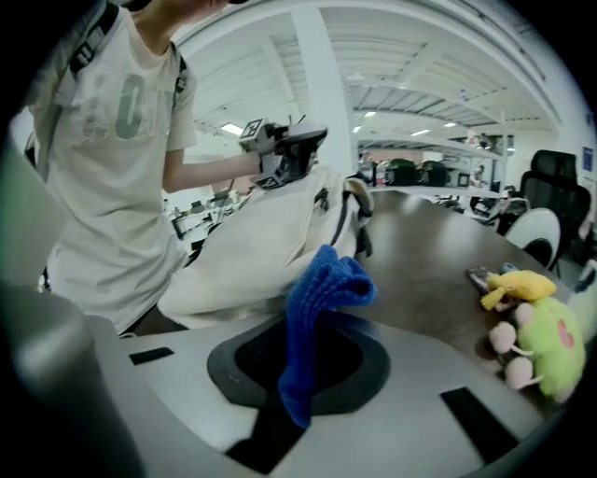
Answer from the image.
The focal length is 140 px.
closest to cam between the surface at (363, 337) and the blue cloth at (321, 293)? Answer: surface at (363, 337)
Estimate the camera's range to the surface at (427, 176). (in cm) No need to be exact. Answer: 99
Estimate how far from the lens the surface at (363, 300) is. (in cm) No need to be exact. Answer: 8
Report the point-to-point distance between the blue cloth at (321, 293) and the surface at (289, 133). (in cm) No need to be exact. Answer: 28
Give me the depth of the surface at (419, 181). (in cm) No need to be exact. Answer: 107
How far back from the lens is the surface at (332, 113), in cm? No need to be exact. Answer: 72
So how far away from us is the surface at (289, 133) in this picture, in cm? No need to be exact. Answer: 23
